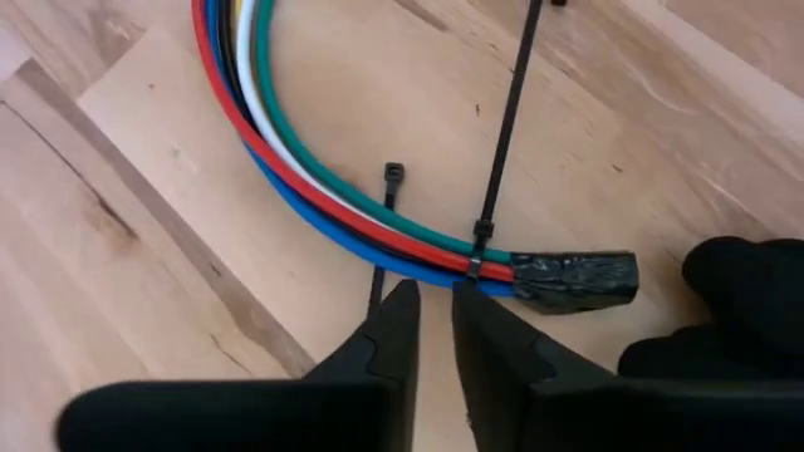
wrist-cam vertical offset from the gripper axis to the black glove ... Up by 0.006 m
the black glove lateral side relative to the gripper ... Right
